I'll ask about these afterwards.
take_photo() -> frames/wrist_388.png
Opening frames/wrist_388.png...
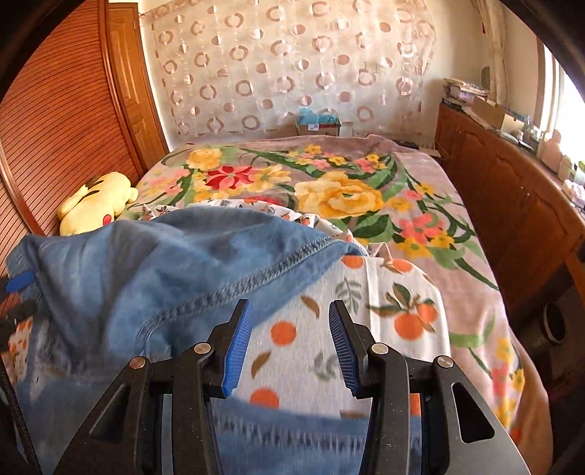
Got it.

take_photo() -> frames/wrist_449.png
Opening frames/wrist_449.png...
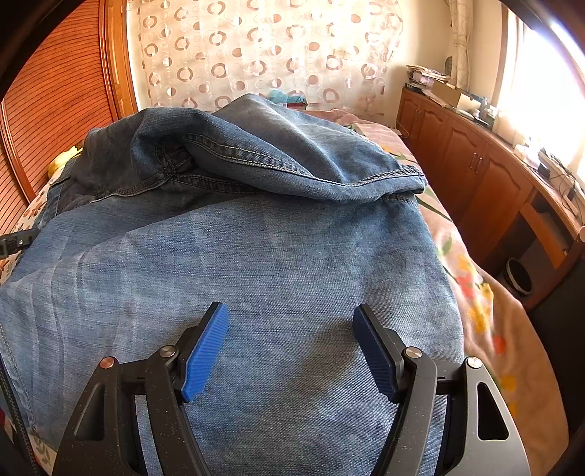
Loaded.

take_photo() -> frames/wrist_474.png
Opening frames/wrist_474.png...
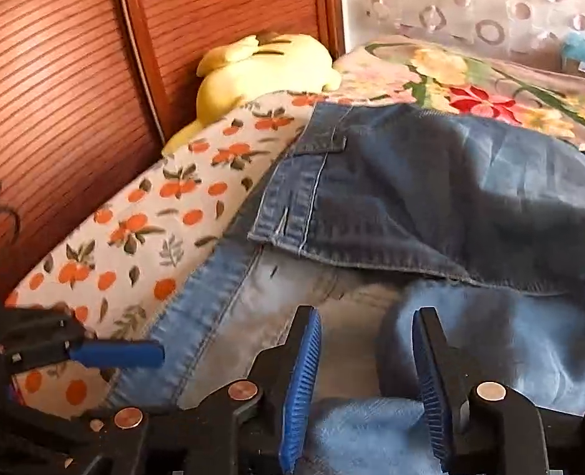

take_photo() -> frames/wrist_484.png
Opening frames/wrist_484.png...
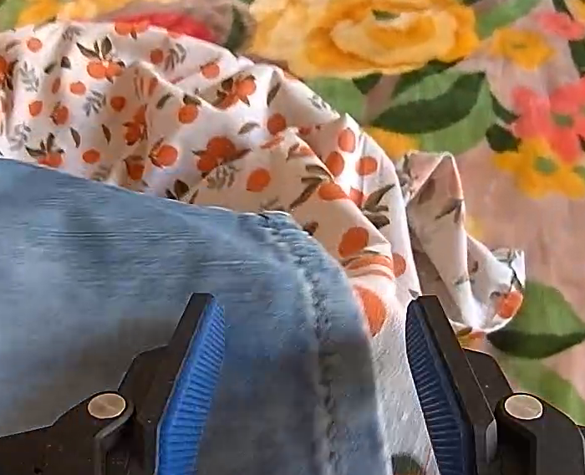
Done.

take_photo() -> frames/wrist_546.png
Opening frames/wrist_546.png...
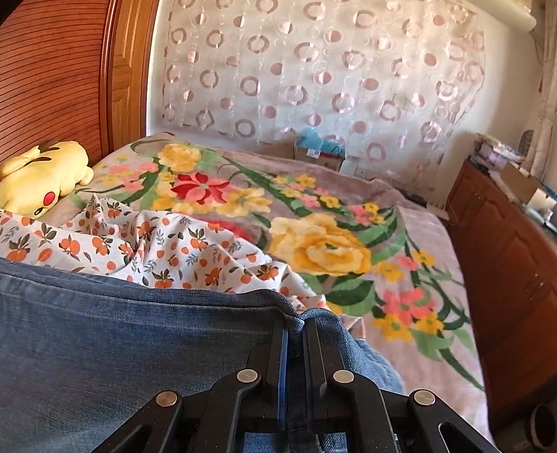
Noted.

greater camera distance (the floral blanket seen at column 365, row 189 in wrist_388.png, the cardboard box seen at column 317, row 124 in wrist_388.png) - The cardboard box
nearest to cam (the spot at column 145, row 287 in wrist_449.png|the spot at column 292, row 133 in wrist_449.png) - The spot at column 145, row 287 in wrist_449.png
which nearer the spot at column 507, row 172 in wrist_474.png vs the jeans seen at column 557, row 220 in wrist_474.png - The jeans seen at column 557, row 220 in wrist_474.png
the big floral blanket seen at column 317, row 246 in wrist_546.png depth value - 0.76 m
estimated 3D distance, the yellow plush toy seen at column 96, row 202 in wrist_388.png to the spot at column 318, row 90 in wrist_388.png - 1.61 m
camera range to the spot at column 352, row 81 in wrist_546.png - 1.51 m
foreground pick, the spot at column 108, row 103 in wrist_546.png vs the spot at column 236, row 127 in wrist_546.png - The spot at column 108, row 103 in wrist_546.png
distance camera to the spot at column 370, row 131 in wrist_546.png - 1.62 m
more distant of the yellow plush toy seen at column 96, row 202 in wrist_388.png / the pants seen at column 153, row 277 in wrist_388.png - The yellow plush toy
